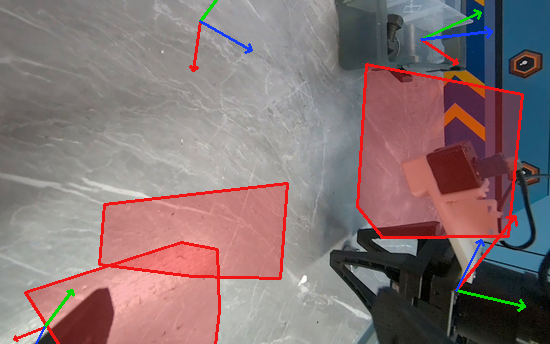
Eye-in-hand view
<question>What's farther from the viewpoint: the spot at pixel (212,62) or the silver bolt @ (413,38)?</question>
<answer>the silver bolt @ (413,38)</answer>
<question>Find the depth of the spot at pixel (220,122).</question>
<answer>18.5 cm</answer>
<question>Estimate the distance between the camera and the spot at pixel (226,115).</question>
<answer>18.8 cm</answer>
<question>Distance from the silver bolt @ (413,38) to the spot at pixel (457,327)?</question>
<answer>31.2 cm</answer>
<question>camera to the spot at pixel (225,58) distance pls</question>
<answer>18.4 cm</answer>
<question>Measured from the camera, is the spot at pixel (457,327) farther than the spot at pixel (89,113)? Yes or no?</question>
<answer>yes</answer>
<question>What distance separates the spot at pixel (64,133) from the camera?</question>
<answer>12.0 cm</answer>
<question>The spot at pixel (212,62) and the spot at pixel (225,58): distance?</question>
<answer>1.2 cm</answer>
